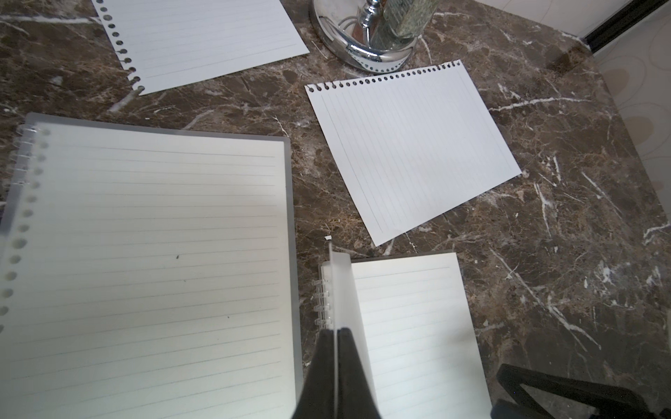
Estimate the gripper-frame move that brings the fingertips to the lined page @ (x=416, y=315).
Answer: right by 77 mm, then down by 93 mm, then forward by 90 mm
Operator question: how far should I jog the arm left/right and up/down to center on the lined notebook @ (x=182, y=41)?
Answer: left by 147 mm, then up by 121 mm
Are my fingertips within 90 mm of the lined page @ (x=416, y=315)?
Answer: no
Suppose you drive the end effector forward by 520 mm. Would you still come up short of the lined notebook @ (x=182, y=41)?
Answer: no
